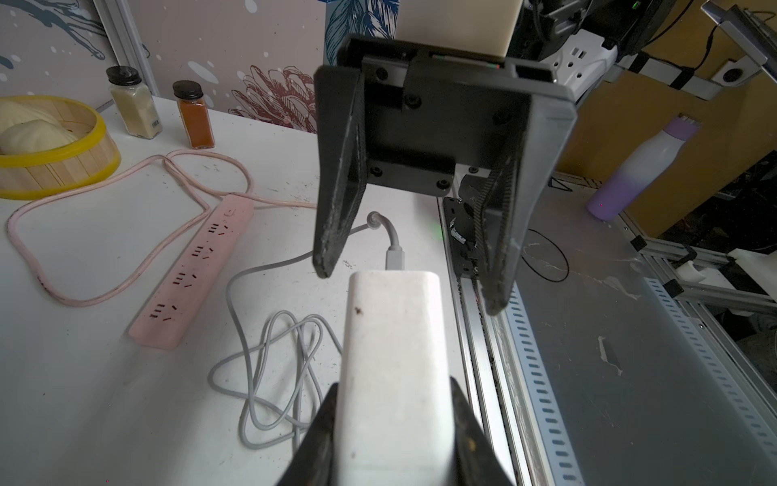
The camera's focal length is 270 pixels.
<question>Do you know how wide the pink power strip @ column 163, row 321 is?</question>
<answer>From the image, the width of the pink power strip @ column 163, row 321 is estimated at 5.4 cm.</answer>
